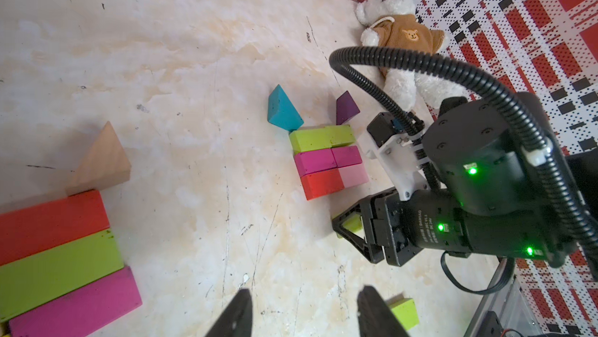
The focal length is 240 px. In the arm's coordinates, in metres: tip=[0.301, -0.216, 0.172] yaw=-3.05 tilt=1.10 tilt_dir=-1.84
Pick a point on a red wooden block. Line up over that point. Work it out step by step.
Red wooden block: pixel (40, 228)
Where the gripper would land: (201, 307)
Error right in the picture ≈ -0.117 m
Error up in the picture ≈ 0.042 m
Picture right, in the arm's axes = (cos(yaw), sin(yaw)) = (cos(-3.05), sin(-3.05)) = (-0.996, -0.091)
Picture up, in the arm's axes = (-sin(yaw), cos(yaw)) = (0.091, -0.996)
Move = error right · picture right + error up · picture up = -0.117 · (-0.996, -0.091) + 0.042 · (0.091, -0.996) = (0.120, -0.031) m
New position = tip + move = (0.301, -0.216) + (0.120, -0.031) = (0.421, -0.247) m
Length of the move = √(0.120² + (-0.031)²) = 0.124 m
Lined up to begin with (within 0.02 m)? 0.124 ≥ 0.02, so no
